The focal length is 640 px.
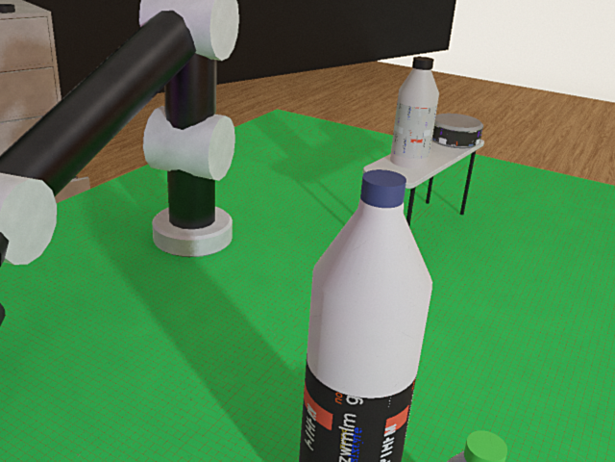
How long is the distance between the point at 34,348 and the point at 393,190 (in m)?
0.51

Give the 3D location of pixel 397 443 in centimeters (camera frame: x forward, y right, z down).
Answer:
(50.6, 7.1, 16.8)

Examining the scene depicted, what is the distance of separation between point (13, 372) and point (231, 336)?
0.24m

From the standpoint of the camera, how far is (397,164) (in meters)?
0.95

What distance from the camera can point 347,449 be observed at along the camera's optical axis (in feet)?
1.61

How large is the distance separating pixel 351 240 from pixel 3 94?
1.89m

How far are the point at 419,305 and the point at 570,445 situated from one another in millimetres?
325

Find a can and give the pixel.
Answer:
[456, 131]

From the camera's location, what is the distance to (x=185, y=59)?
813 millimetres

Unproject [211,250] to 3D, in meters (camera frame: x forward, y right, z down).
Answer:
(0.941, -0.142, 0.029)

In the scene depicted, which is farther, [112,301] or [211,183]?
[211,183]

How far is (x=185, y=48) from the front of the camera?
2.634ft

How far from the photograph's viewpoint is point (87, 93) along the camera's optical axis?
0.72 m

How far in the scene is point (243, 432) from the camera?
0.64 metres

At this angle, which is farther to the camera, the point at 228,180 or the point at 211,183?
the point at 228,180

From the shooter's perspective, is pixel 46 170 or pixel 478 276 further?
pixel 478 276

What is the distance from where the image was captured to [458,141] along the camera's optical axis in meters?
1.03

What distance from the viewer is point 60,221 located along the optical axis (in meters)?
1.01

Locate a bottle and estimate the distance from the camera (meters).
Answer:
(415, 115), 0.908 meters
